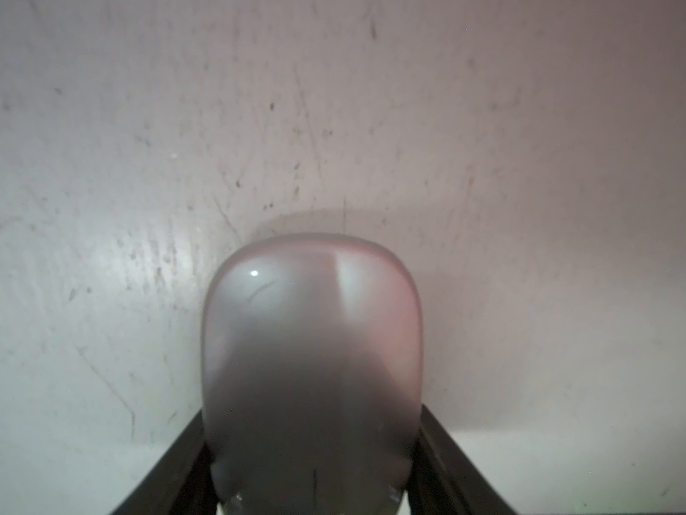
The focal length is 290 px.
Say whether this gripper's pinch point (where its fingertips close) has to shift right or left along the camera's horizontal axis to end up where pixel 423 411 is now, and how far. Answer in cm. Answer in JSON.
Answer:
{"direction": "right", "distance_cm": 3.1}

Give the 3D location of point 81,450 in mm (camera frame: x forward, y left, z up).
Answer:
(91, 89, -61)

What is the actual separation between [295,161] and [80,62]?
49 millimetres

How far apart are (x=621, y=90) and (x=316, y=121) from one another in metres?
0.074

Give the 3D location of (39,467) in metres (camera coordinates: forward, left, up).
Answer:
(0.091, 0.104, -0.067)

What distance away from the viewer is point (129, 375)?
0.084 m

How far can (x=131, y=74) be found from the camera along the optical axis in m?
0.059

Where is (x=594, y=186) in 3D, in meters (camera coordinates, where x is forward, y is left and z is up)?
(0.082, -0.066, 0.018)

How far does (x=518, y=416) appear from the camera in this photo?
0.112m

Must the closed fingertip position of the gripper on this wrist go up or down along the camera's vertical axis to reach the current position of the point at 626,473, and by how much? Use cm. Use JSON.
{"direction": "down", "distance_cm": 3.4}

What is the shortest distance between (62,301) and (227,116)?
0.066m

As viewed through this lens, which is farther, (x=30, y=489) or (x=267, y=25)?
(x=30, y=489)

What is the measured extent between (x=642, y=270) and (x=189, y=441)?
0.137m

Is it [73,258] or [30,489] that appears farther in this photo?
[30,489]

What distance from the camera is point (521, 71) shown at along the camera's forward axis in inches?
2.77

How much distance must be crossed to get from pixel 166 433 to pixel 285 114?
10.3 cm

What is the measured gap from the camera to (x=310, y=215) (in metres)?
0.074

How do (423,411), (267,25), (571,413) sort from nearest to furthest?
1. (267,25)
2. (423,411)
3. (571,413)

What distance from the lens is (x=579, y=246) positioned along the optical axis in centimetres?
8.7

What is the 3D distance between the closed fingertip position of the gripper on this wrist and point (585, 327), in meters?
0.089

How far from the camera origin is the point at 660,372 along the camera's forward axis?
0.112 meters

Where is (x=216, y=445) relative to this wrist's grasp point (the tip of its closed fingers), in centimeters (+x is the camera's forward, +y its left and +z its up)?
(-2.3, 2.5, 0.5)

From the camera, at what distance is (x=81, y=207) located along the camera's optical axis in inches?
2.59

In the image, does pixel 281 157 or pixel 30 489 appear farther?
pixel 30 489

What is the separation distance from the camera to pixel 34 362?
7.8 centimetres

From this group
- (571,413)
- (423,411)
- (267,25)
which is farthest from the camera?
(571,413)
